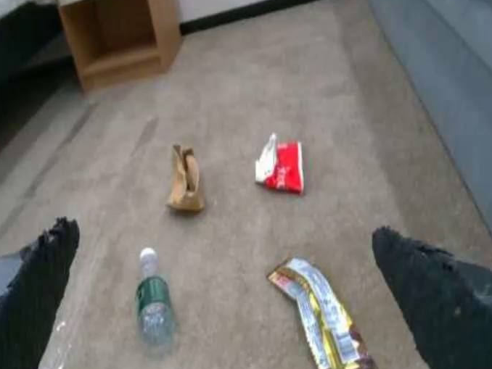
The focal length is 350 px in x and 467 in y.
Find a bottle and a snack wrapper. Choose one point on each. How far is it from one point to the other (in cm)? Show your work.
Bottle: at (154, 309), depth: about 55.8 cm
Snack wrapper: at (321, 321), depth: about 51.2 cm
Difference across the image: about 24.8 cm
Depth difference = 55.8 - 51.2 = 4.6 cm
Distance = sqrt(difference across the image^2 + depth difference^2) = sqrt(24.8^2 + 4.6^2) = 25.2 cm
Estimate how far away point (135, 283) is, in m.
0.702
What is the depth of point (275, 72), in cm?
118.8
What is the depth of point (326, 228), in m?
0.664
